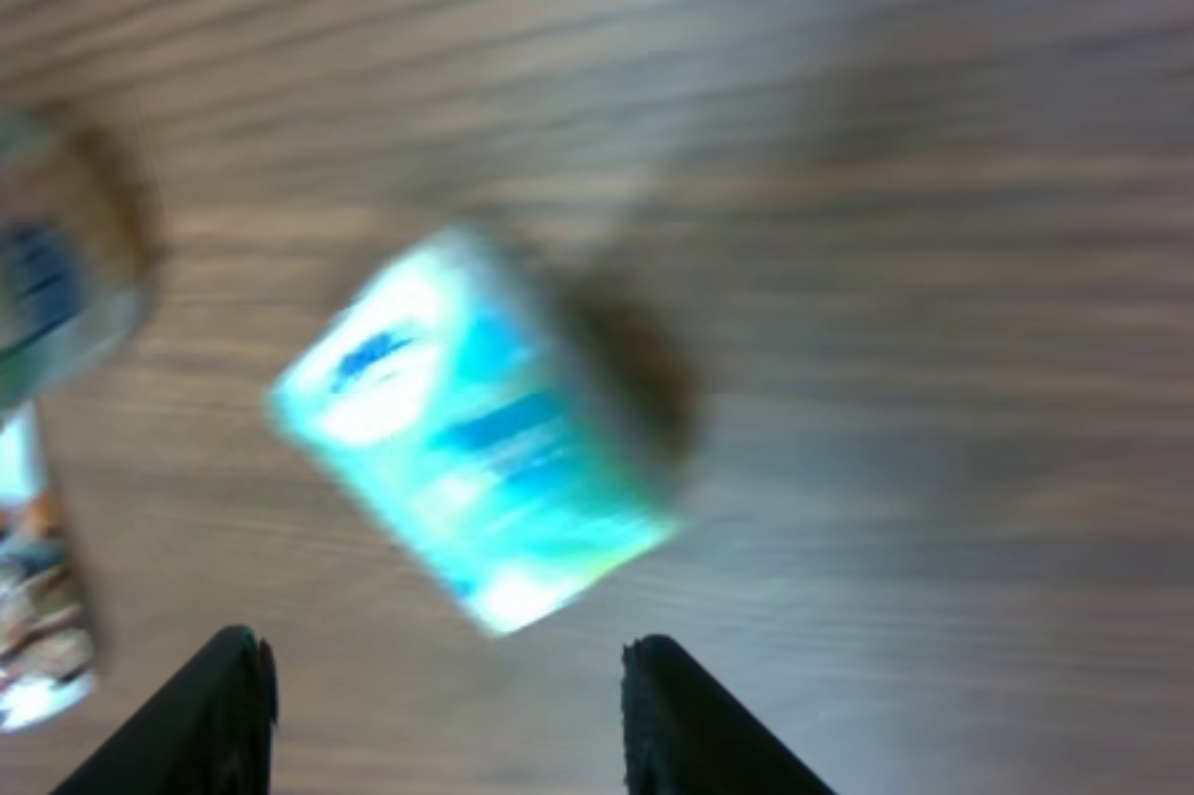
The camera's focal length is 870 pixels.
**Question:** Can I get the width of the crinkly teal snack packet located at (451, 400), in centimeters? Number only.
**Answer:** 7.0

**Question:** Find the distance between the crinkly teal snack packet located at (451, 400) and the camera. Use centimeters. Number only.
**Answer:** 16.0

